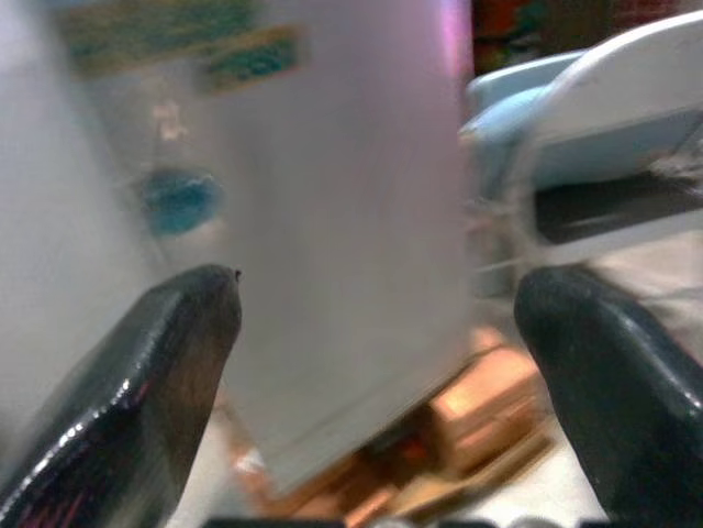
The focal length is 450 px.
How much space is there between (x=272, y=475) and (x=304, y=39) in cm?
59.5

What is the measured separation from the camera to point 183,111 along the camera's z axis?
431 mm

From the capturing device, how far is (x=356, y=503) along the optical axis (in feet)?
2.643

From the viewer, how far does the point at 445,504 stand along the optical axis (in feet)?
2.686

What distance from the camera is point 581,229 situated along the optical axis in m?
0.815

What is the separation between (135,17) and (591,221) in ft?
2.524

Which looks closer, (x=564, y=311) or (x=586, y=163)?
(x=564, y=311)

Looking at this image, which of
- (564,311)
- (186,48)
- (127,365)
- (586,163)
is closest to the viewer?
(127,365)

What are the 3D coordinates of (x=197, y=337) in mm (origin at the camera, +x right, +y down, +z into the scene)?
(-27, 12, 76)

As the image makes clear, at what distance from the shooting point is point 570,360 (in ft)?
0.272

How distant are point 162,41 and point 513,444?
2.747ft

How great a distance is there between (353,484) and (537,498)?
343 millimetres

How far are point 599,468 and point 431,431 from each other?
818mm

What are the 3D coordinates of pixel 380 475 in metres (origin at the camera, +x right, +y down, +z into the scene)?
(0.049, 0.400, 0.844)

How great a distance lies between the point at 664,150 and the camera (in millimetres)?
796

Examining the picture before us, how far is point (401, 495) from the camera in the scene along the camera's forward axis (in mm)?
825

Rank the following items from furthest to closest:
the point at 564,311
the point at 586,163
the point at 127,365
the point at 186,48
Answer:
the point at 586,163
the point at 186,48
the point at 564,311
the point at 127,365

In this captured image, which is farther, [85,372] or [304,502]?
[304,502]

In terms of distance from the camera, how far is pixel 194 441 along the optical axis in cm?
8.2

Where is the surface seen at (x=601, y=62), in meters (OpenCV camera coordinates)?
(0.338, -0.276, 0.610)

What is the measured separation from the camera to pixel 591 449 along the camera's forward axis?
0.259ft

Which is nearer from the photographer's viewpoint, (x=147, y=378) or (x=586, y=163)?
(x=147, y=378)

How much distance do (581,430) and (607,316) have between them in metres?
0.024
